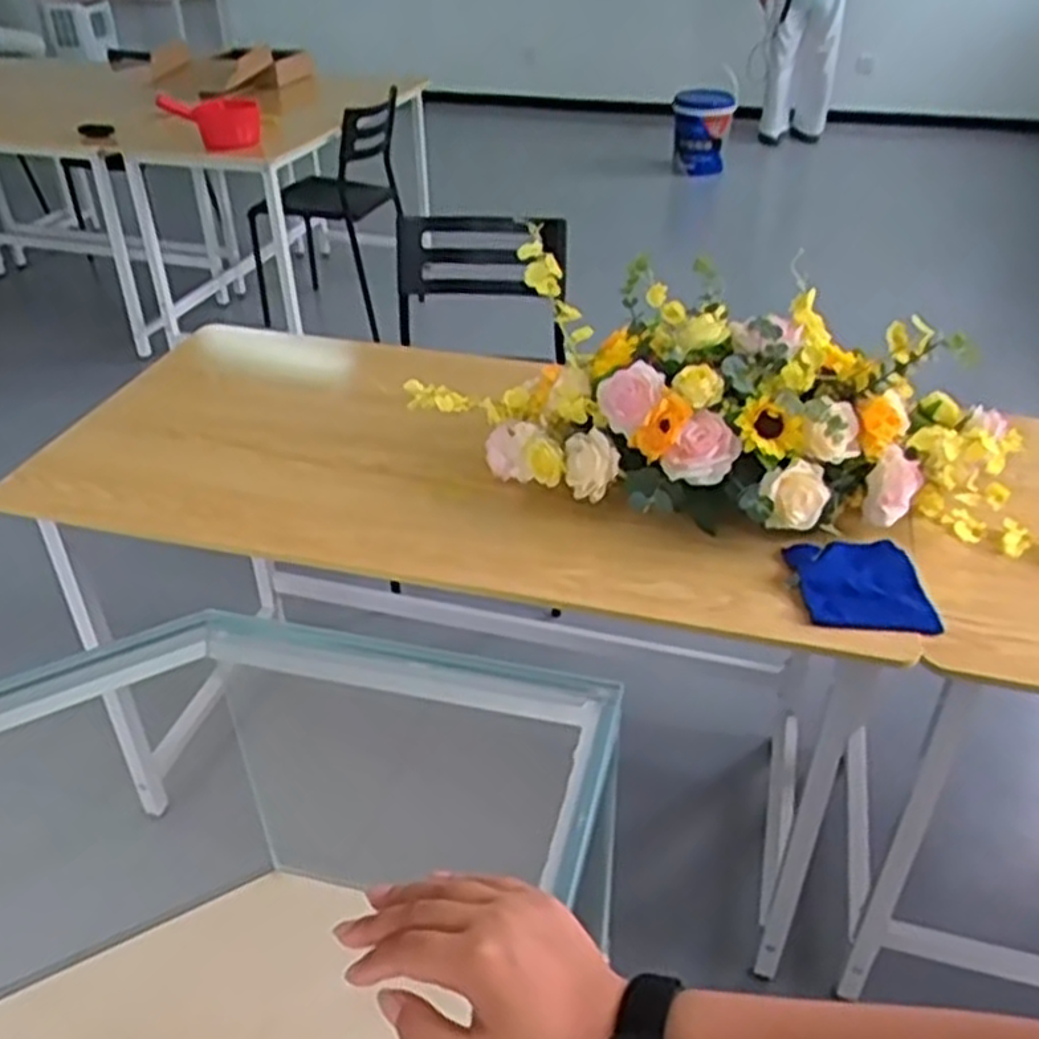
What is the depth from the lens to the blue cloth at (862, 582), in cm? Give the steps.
Edges: (781, 551), (943, 631)
True span across the line of sight ≈ 21.1 cm
Span in pixels = √((943 - 781)² + (631 - 551)²) = 181 px
Focal length ≈ 950 px
Distance = focal length × true span / span in pixels = 950 × 21.1 / 181 = 110.7 cm
